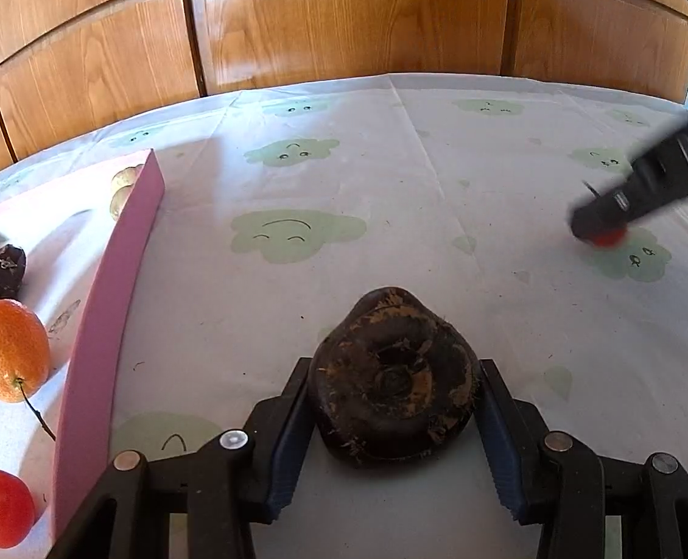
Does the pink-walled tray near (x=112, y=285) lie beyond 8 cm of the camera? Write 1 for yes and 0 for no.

1

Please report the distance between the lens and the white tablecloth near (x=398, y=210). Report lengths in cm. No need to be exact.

19 cm

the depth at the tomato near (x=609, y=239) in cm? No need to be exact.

14 cm

